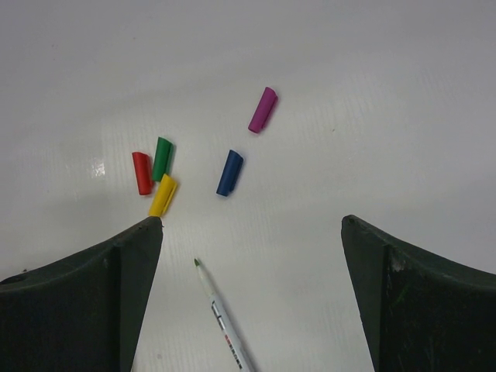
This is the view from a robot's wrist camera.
Would the yellow cap at [167, 185] have a bigger row number than the purple cap at [269, 97] in an image array where row 0 is the top?
[A] no
[B] yes
[B] yes
Drawing a vertical line through the yellow cap at [167, 185], how many of the purple cap at [269, 97] and the yellow cap at [167, 185] lie strictly to its left in the picture: one or none?
[A] one
[B] none
[B] none
If a tool sweeps the yellow cap at [167, 185] rightward in the camera image, does the yellow cap at [167, 185] get closer to the purple cap at [269, 97]?
[A] no
[B] yes
[B] yes
